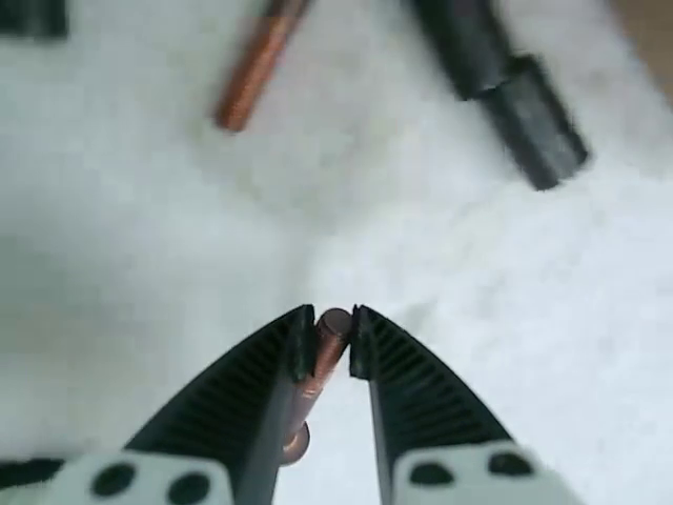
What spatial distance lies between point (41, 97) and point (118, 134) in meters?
0.021

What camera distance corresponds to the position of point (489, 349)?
0.538 ft

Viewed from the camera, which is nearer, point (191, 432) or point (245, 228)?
point (191, 432)

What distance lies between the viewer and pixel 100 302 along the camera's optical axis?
14.9 cm

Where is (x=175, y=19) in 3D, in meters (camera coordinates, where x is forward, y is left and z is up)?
(0.124, 0.045, 0.061)

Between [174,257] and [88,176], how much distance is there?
3.3 centimetres

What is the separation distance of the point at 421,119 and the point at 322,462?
0.410 ft

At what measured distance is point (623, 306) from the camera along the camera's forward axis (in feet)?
0.533

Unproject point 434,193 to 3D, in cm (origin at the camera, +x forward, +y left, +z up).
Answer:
(14.5, -2.7, 1.8)

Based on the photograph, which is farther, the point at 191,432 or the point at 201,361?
the point at 201,361

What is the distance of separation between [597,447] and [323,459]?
0.105 metres

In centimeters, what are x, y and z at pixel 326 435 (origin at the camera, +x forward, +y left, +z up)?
(17.1, 0.7, -6.6)

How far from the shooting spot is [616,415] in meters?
0.177

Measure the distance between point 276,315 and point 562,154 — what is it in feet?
0.322

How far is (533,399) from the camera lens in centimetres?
17.2

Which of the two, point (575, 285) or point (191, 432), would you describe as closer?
point (191, 432)

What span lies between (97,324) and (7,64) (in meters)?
0.078

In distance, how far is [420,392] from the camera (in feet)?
0.317

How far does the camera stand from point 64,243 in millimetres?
142

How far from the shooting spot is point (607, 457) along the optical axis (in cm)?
18.3

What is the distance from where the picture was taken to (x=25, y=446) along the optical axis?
0.164 meters
